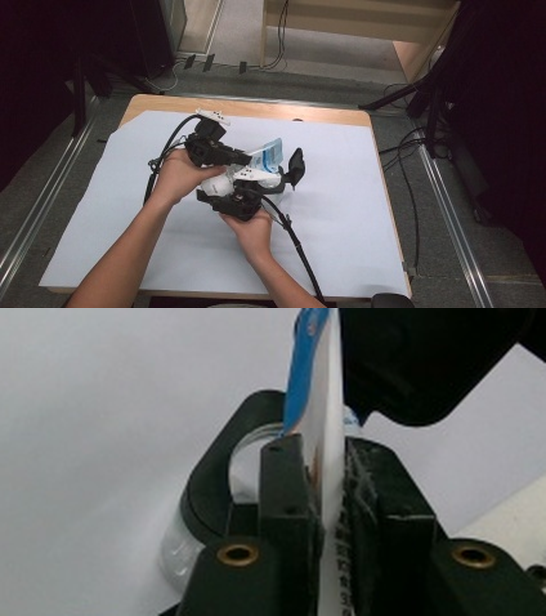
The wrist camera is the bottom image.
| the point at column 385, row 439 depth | 33 cm. |
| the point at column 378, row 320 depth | 19 cm. |
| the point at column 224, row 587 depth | 7 cm. |
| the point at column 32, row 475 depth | 24 cm. |
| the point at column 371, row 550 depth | 8 cm. |
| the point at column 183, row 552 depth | 24 cm. |
